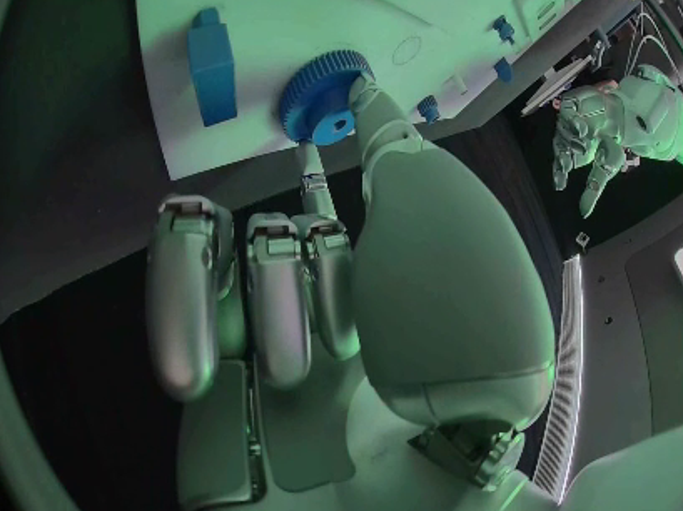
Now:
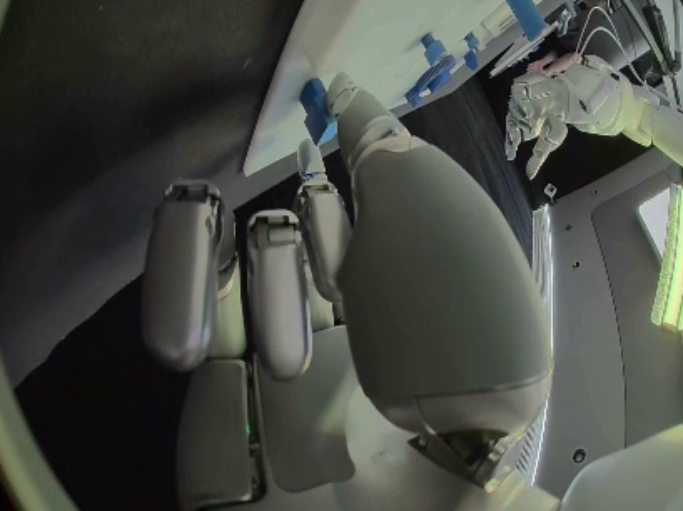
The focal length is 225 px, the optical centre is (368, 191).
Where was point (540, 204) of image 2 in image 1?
[571, 254]
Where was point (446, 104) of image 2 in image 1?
[474, 140]
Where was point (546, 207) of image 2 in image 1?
[578, 258]
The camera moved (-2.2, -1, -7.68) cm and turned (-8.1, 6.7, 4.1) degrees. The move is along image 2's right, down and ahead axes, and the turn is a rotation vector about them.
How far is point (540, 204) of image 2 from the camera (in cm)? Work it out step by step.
Same point in image 1: (571, 254)
Lens distortion: too large to triangulate
Depth by eye ≈ 290.1 cm
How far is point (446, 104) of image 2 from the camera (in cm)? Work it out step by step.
Same point in image 1: (474, 140)
Lens distortion: too large to triangulate
Depth by eye ≈ 142.2 cm
